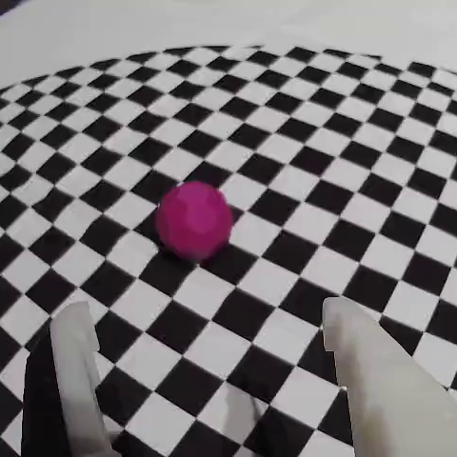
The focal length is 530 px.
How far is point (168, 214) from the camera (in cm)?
21.6
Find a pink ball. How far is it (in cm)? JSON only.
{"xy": [194, 213], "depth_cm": 21.4}
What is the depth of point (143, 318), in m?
0.213
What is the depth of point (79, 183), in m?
0.266
